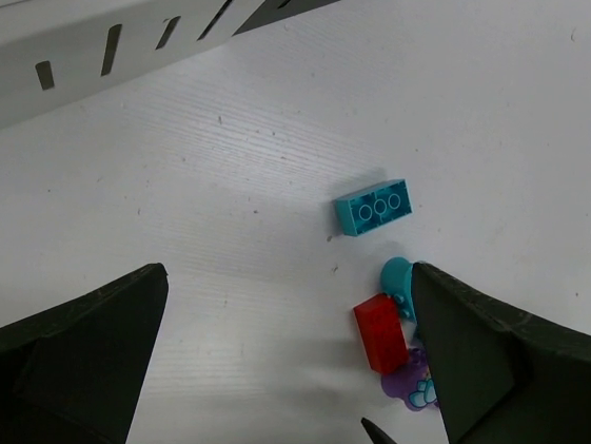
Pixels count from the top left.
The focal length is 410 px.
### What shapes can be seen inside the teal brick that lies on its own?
Three round rings in a row

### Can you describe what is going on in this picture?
A gripper with two dark fingers is above a pale surface scattered with small dark specks. A few colourful toy pieces lie on the right side, some partly hidden by a finger. Part of a white slotted container shows at the top left.

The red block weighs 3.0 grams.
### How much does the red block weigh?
3.0 grams

### Find the distance between the spot at (544, 360) and the camera. Use mm.
67 mm

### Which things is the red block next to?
The red block is next to a teal piece and a purple piece.

### More than 100 mm between the camera and the white box at pixel (89, 32)? True or false?
true

